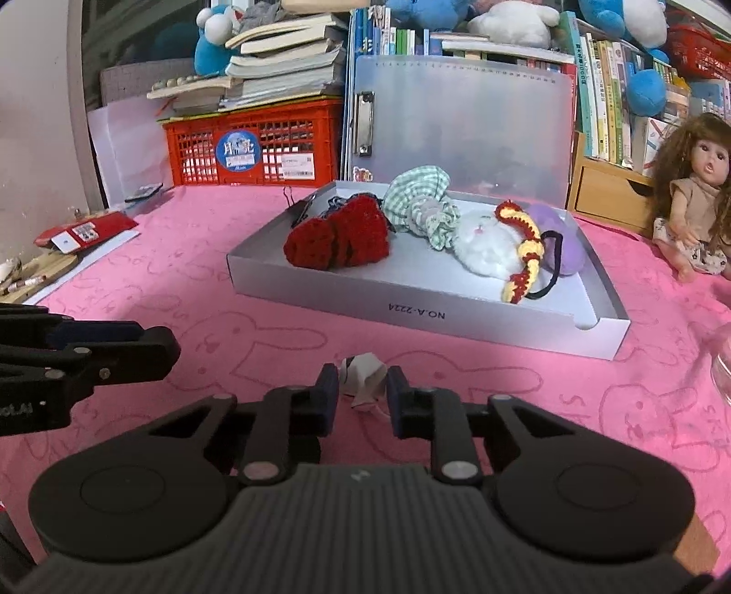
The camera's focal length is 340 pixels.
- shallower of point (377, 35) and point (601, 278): point (601, 278)
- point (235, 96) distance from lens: 48 cm
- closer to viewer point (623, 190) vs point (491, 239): point (491, 239)
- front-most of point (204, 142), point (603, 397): point (603, 397)
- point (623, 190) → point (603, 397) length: 39 cm
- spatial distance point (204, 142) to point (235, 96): 13 cm
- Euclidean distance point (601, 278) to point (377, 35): 44 cm
